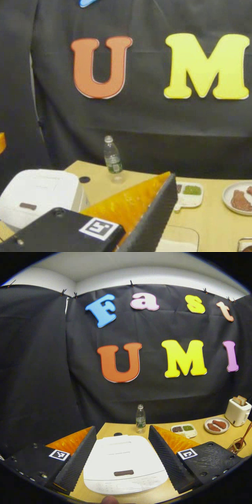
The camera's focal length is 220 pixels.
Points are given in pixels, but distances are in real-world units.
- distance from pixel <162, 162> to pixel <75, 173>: 0.421 m.
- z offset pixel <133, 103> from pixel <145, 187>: 0.810 m.
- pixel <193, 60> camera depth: 0.807 m.
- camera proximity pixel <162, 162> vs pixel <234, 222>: Pixel <234, 222>.
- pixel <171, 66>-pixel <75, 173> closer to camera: Pixel <171, 66>.
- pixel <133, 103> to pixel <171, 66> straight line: 0.244 m.
